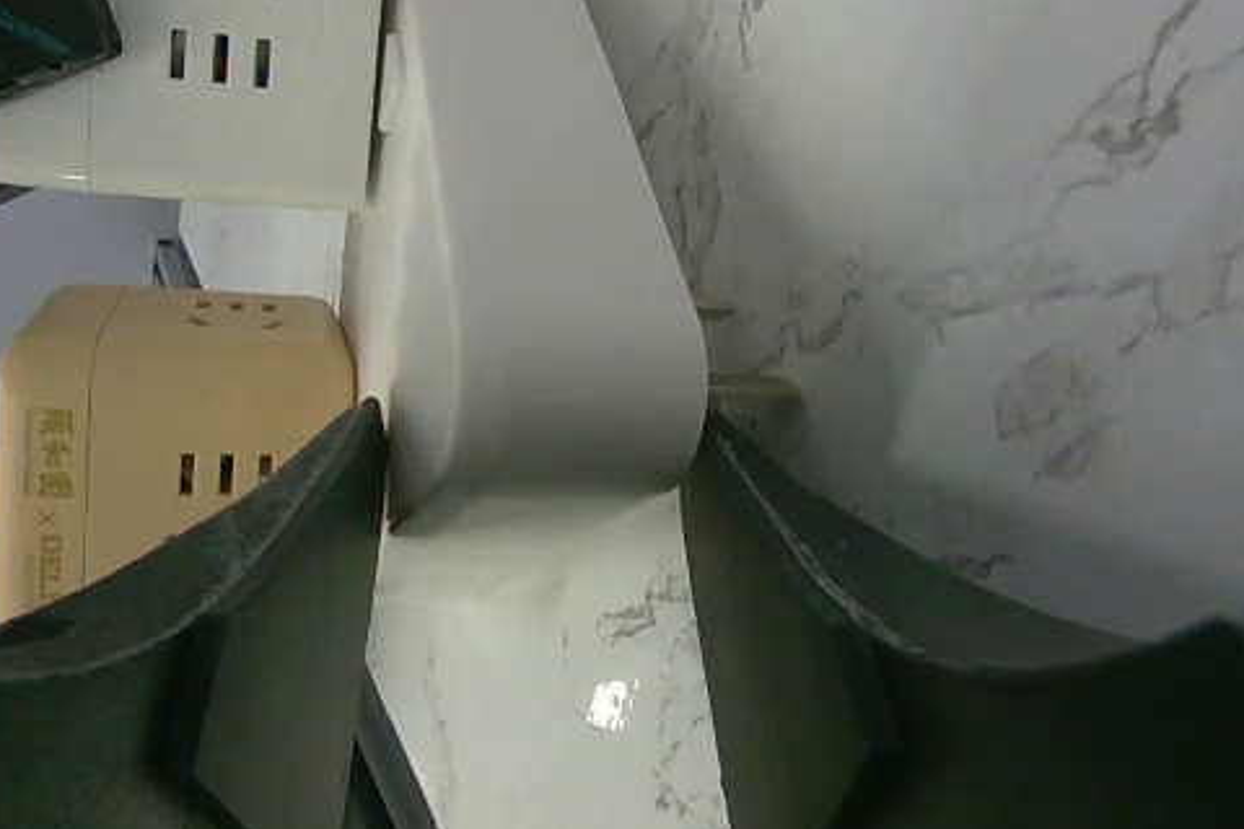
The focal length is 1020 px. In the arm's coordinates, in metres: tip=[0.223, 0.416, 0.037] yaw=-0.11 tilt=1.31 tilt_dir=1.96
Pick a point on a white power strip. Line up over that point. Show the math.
White power strip: at (514, 182)
Where the gripper would land: (675, 428)
Error right in the image ≈ 0.021 m, ignoring height (the point only appears left of the landing spot because of the viewpoint)
Error up in the image ≈ 0.030 m
Image right, in the arm's axes = (cos(yaw), sin(yaw)) = (cos(-0.11), sin(-0.11)) = (0.994, -0.110)
Image up, in the arm's axes = (-sin(yaw), cos(yaw)) = (0.110, 0.994)
Move = error right × image right + error up × image up = 0.021 × (0.994, -0.110) + 0.030 × (0.110, 0.994) = (0.024, 0.028) m
Target = tip + move = (0.223, 0.416) + (0.024, 0.028) = (0.247, 0.444) m
Distance to move = √(0.024² + 0.028²) = 0.037 m
Already lined up (within 0.02 m)? 0.037 ≥ 0.02, so no
